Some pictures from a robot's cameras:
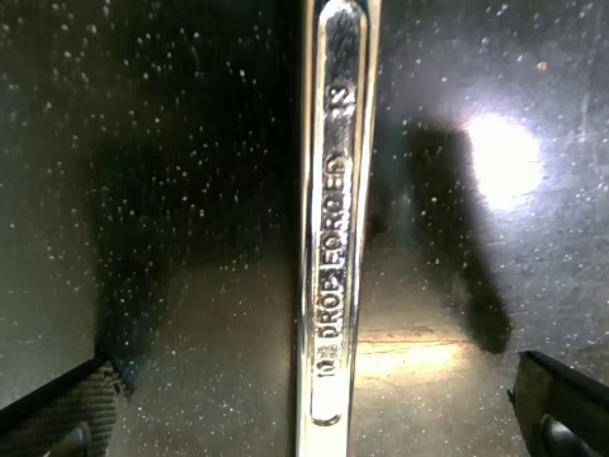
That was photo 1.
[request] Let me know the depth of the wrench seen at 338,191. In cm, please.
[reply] 8.2 cm
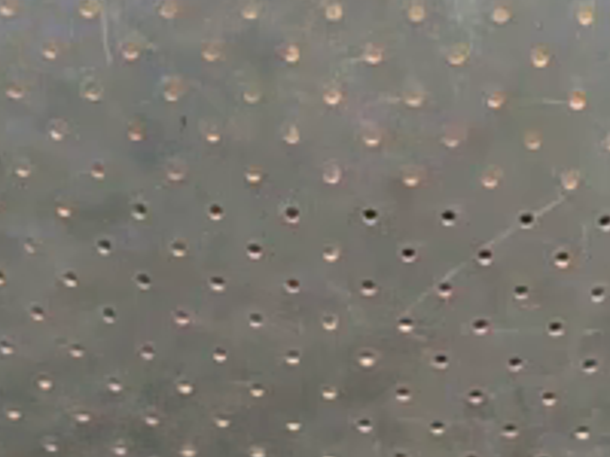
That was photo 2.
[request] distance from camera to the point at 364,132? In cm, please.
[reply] 32.8 cm
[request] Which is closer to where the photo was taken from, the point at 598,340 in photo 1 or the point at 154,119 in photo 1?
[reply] the point at 154,119 in photo 1
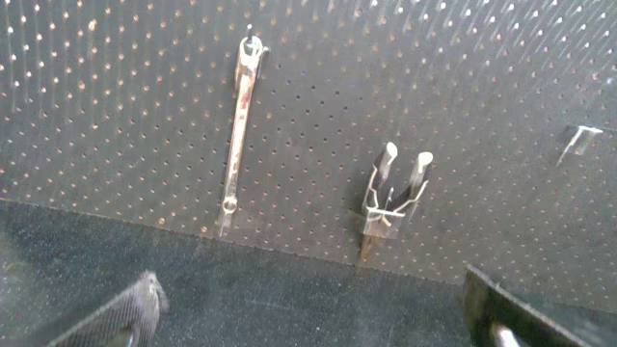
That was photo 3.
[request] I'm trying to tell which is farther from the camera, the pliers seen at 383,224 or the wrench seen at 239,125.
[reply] the pliers
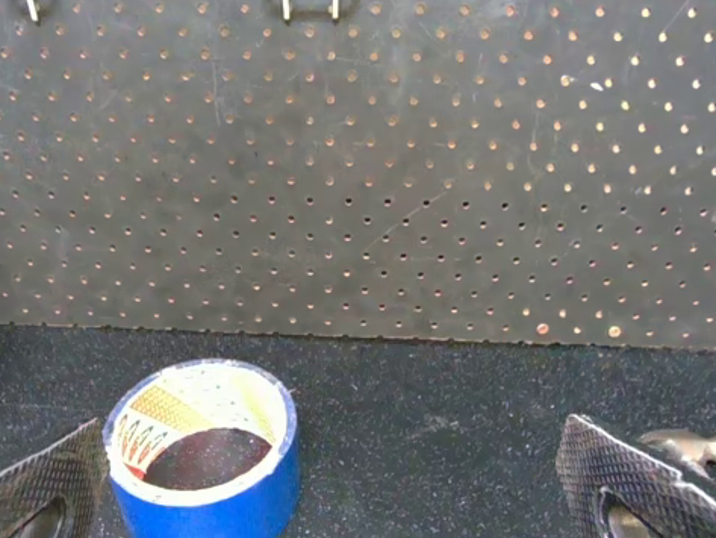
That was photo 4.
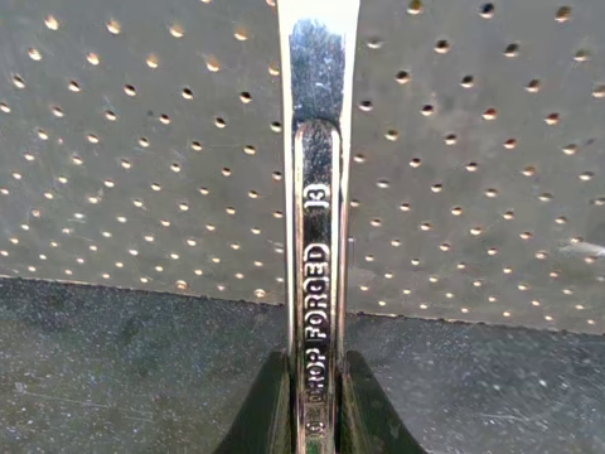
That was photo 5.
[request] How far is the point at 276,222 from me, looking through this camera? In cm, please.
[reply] 22.8 cm
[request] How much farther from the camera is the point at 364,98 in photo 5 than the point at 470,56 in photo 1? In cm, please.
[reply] 10.3 cm
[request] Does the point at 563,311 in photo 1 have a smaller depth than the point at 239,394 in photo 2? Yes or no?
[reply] yes
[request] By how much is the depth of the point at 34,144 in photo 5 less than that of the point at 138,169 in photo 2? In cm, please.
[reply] 13.0 cm
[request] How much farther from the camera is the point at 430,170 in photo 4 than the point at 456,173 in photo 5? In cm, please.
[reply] 12.8 cm
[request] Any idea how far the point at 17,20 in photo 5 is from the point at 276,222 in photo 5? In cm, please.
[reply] 14.6 cm
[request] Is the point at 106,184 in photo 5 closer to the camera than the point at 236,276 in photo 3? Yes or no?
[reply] yes
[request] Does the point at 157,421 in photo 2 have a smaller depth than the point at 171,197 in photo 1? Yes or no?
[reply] no
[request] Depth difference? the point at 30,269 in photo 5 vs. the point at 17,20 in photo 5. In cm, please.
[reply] 11.1 cm
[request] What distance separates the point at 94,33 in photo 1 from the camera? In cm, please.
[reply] 7.1 cm
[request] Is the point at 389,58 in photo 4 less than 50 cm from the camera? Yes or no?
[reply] yes
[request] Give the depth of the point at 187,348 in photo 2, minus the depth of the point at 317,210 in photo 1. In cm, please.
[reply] 27.2 cm
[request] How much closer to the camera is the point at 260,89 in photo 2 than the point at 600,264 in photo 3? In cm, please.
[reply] 7.8 cm
